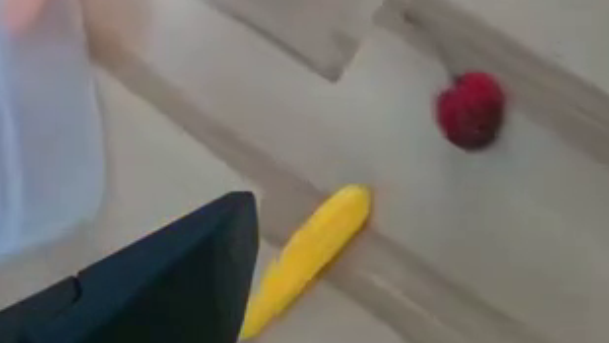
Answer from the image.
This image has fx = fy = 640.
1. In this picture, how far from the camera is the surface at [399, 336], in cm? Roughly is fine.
It's roughly 21 centimeters from the lens.
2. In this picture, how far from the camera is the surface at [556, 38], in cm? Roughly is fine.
It's roughly 19 centimeters from the lens.
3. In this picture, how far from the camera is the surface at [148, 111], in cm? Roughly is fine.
It's roughly 25 centimeters from the lens.
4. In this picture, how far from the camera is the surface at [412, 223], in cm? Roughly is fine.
It's roughly 21 centimeters from the lens.
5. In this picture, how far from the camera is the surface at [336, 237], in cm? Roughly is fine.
It's roughly 21 centimeters from the lens.
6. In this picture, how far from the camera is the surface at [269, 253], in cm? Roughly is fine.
It's roughly 23 centimeters from the lens.
